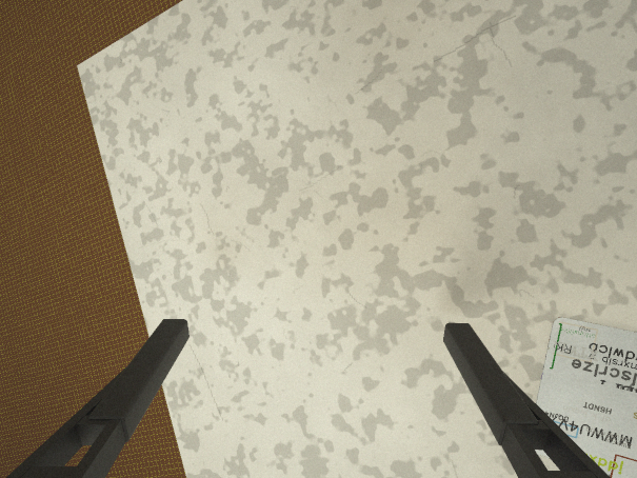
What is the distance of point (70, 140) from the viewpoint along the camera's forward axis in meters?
1.25

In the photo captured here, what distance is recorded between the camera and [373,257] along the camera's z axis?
0.493 ft

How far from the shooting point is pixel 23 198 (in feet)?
4.36

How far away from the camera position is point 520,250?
13.3 cm

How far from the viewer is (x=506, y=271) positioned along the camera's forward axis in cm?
13.5

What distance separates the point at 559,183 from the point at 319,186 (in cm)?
9.4

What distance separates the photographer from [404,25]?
0.475 feet

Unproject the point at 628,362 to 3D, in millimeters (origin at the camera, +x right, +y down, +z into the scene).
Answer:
(110, 44, 123)

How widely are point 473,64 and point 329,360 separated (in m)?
0.14

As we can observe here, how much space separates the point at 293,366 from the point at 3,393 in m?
1.81

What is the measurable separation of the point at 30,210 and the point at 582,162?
1674 mm

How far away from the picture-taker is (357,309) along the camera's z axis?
153 mm

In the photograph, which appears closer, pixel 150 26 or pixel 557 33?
pixel 557 33

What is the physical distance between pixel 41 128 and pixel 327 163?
1.57 m

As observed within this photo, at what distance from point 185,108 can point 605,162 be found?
0.18m

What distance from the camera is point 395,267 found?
5.81 inches

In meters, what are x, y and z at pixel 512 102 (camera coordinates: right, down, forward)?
(0.074, -0.052, 0.133)

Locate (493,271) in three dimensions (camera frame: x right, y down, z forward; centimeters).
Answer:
(6.9, 1.3, 13.6)

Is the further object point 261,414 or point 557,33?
point 261,414

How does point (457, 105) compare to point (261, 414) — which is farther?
point (261, 414)

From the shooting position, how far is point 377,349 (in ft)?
0.49
